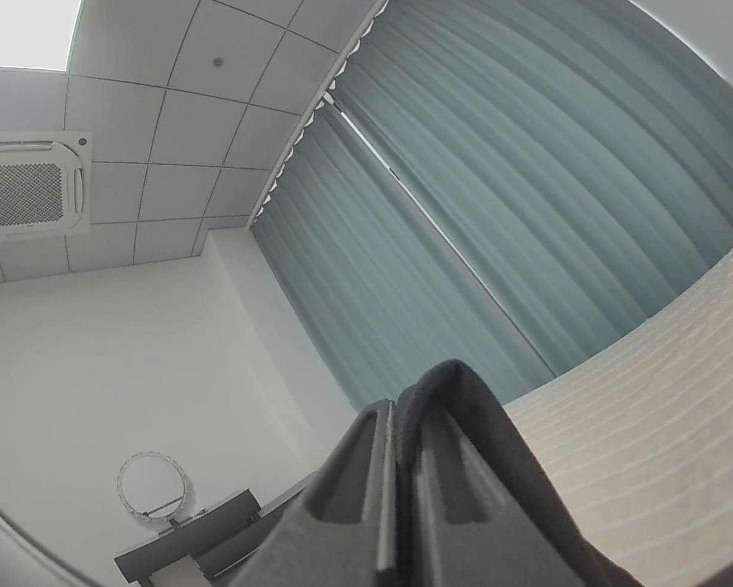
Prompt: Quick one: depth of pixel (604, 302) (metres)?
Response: 1.33

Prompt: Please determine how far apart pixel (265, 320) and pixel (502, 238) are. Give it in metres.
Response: 2.04

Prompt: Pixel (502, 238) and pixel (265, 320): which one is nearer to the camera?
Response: pixel (502, 238)

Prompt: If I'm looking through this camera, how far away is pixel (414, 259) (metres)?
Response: 2.00

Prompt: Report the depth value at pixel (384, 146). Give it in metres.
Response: 1.95

